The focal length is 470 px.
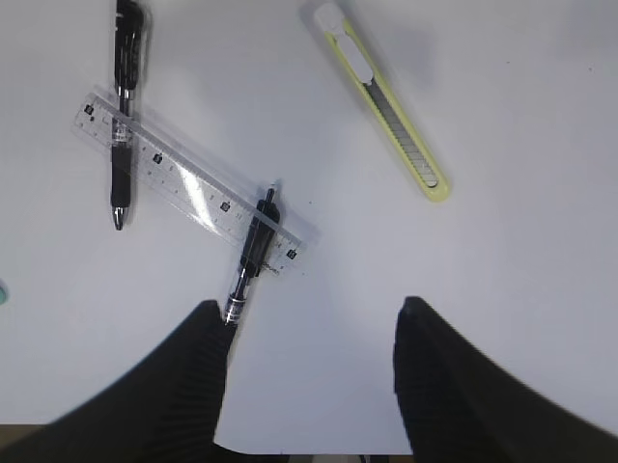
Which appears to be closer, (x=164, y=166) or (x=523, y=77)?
(x=523, y=77)

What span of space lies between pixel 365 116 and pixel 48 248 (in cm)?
22.8

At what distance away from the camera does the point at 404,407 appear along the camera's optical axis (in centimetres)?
11.1

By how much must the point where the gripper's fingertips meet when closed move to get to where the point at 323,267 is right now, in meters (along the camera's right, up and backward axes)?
(0.009, -0.009, -0.180)

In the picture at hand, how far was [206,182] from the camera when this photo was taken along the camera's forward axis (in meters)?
0.287

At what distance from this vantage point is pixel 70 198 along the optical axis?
0.313 m

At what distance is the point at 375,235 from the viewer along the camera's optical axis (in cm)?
29.2

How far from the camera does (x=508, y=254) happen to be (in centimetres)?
28.4

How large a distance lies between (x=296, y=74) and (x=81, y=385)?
265 mm

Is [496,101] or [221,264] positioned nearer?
[496,101]

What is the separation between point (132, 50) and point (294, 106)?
3.93 inches

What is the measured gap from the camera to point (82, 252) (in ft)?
1.049

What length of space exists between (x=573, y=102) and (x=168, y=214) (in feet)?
0.811

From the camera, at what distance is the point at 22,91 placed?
0.991 feet

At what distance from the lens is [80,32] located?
0.289 metres

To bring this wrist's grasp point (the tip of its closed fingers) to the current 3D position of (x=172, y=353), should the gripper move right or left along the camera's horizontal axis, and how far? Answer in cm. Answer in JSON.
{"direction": "left", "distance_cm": 2.5}

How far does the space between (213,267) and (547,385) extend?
0.223 meters

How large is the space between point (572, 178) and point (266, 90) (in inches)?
7.19

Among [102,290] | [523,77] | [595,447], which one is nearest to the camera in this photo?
[595,447]

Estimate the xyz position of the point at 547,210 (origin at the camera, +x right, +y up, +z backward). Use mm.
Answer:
(137, 2, -275)

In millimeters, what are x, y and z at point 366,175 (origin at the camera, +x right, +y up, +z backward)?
(34, 23, -285)

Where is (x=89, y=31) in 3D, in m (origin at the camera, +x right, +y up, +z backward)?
(-0.133, 0.110, -0.288)

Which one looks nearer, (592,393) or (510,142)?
(510,142)

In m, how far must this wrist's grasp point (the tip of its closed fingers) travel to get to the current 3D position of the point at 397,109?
0.176

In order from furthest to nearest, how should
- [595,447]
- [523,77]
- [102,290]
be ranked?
[102,290]
[523,77]
[595,447]

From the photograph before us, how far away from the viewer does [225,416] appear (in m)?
0.332

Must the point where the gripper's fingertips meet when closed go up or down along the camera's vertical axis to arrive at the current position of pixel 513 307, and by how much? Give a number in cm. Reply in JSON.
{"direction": "down", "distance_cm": 3.2}
